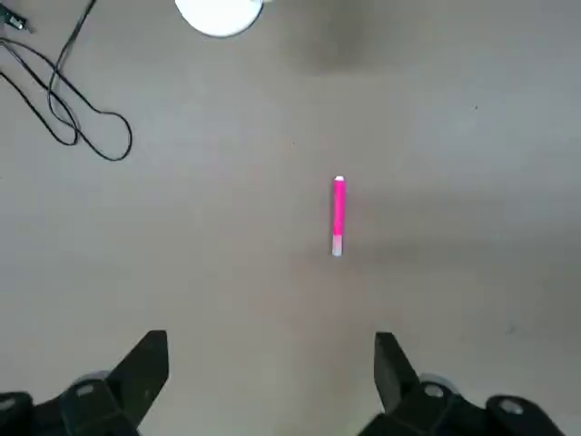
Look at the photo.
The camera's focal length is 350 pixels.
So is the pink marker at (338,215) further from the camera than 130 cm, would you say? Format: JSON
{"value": false}
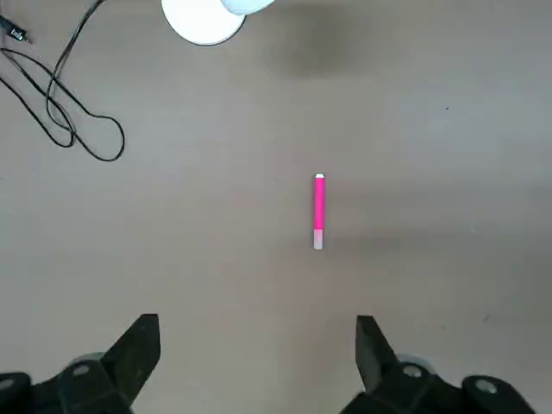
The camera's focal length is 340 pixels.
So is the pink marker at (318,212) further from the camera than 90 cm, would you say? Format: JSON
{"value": false}
